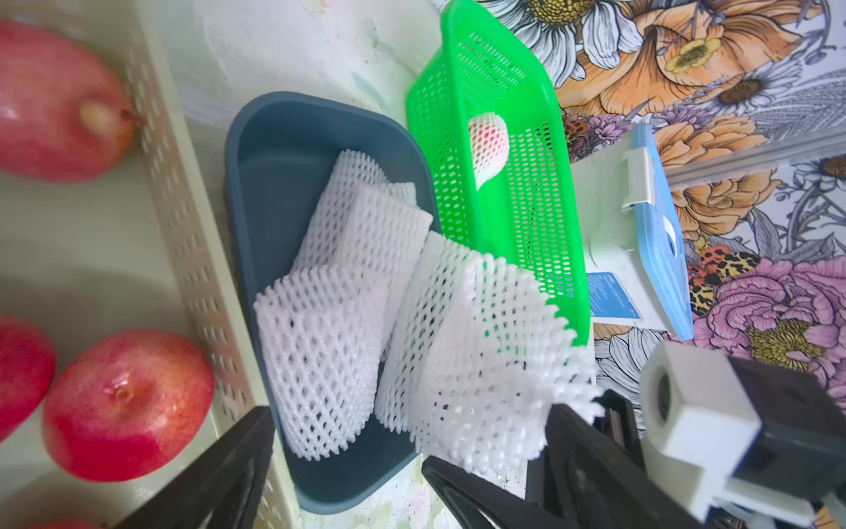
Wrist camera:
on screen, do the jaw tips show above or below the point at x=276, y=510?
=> above
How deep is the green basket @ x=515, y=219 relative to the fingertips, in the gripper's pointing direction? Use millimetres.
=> 388 mm
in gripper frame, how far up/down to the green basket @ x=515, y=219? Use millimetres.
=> 78 mm down
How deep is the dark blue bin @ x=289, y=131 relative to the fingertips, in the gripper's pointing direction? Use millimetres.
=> 169 mm
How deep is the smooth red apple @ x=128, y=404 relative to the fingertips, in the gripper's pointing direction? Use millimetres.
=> 26 mm
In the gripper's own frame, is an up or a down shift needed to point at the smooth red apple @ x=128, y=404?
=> down
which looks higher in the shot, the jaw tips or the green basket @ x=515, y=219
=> the green basket @ x=515, y=219
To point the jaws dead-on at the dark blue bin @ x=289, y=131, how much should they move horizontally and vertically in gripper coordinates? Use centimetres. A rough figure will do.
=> 9 cm to the left / 7 cm up
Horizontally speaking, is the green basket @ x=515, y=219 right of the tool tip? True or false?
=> true
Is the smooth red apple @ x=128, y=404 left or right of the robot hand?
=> left
